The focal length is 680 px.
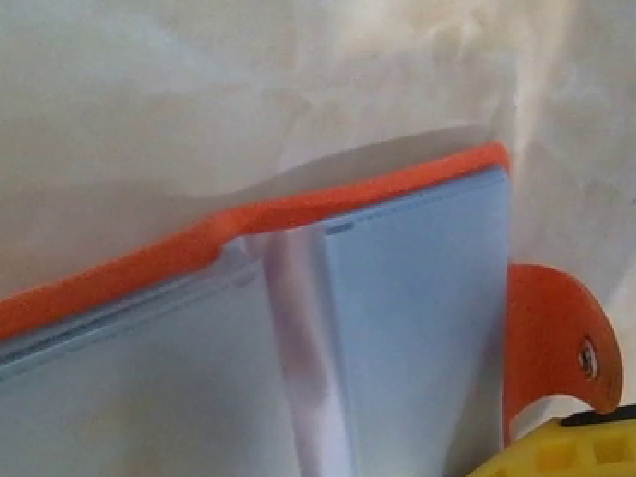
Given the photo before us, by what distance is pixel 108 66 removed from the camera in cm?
9.7

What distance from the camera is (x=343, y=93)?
124 mm

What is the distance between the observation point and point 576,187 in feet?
0.585

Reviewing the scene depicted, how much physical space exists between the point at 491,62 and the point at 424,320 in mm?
61

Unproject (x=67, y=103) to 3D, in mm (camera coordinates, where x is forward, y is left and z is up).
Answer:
(94, 34, 18)

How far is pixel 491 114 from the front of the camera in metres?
0.151

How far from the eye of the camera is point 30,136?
3.59 inches

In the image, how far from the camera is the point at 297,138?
119mm

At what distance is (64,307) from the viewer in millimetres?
81

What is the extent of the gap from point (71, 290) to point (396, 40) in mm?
79

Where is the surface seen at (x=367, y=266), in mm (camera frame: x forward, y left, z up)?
(113, -8, -5)

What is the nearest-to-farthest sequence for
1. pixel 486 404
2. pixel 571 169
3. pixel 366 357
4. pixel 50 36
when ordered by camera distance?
pixel 50 36
pixel 366 357
pixel 486 404
pixel 571 169

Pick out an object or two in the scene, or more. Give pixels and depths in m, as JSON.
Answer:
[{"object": "thin grey-blue inner leaf", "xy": [318, 352], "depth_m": 0.106}]

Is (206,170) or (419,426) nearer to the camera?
(206,170)

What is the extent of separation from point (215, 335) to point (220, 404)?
0.033 feet

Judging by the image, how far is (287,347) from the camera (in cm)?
10.4

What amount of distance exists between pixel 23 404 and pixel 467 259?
89 millimetres

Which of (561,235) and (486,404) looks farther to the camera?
(561,235)
